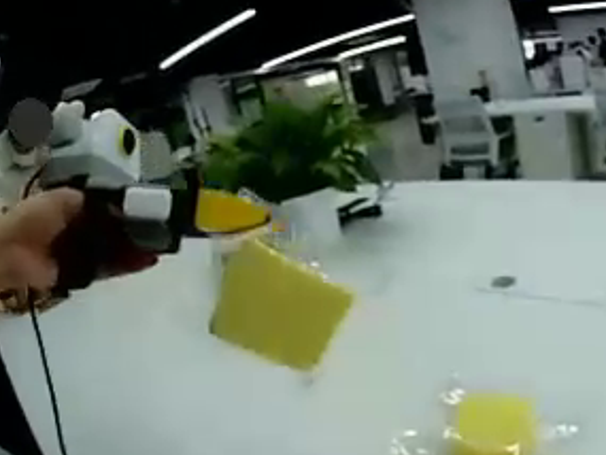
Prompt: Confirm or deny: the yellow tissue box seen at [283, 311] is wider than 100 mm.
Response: no

